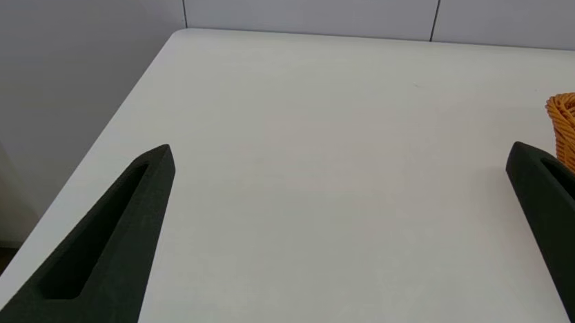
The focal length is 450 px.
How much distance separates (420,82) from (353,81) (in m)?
0.095

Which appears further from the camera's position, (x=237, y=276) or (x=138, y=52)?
(x=138, y=52)

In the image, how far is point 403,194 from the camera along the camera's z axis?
17.10 inches

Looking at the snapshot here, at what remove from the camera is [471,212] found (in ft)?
1.362

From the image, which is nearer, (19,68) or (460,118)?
(460,118)

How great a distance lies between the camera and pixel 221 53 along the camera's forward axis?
66.5 cm

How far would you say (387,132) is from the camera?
1.696 ft

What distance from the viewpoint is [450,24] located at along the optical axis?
2.307 ft

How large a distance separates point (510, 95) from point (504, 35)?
6.54 inches

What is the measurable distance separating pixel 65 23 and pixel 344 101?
507 mm

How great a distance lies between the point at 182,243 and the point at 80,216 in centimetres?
9.7

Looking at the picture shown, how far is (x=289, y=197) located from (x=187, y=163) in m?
0.116

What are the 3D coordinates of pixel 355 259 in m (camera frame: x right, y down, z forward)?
(0.058, 0.082, 0.369)

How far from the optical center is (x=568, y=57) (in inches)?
27.40

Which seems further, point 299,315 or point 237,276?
point 237,276

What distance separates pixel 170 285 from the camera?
347 millimetres

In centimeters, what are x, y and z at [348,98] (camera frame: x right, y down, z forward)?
(8.0, -8.1, 57.4)

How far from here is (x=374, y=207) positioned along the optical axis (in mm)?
418

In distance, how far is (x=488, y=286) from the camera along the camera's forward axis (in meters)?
0.349

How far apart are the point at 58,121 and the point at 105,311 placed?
3.056 ft

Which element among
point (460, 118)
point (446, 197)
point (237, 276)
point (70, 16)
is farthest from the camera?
point (70, 16)

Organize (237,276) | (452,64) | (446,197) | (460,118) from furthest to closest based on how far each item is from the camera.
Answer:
(452,64), (460,118), (446,197), (237,276)

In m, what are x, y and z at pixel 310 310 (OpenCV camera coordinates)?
(0.018, 0.112, 0.331)
